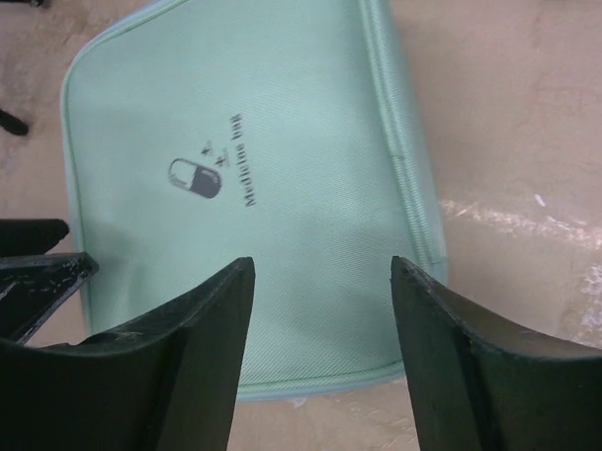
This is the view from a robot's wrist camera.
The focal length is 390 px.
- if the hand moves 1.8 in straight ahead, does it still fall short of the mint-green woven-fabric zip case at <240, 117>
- Yes.
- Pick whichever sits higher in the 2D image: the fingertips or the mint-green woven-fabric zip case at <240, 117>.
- In the 2D image, the mint-green woven-fabric zip case at <240, 117> appears higher than the fingertips.
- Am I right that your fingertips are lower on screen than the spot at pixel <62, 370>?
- No.
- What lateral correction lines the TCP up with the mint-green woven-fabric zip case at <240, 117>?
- Close to 1.8 in to the left.
